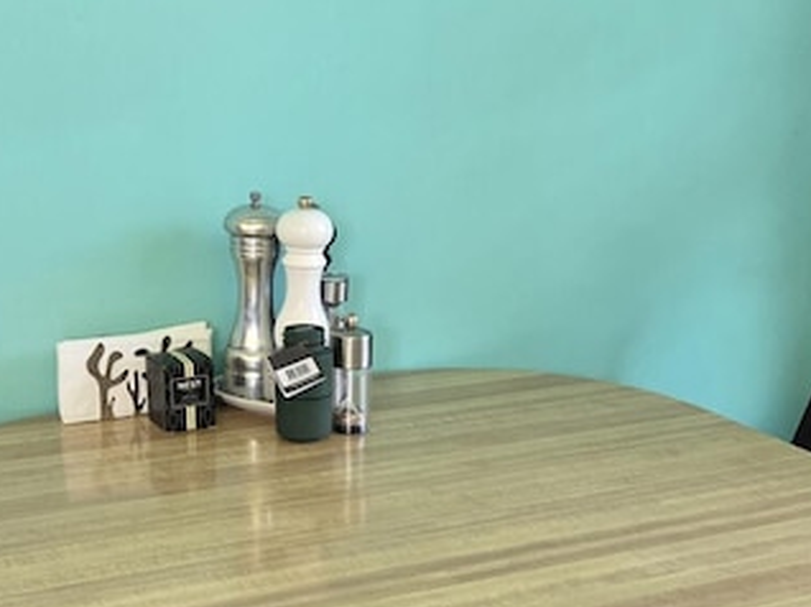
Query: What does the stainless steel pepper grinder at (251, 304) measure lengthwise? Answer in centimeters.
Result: 21.9
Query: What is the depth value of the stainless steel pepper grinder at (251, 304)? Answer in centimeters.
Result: 187.7
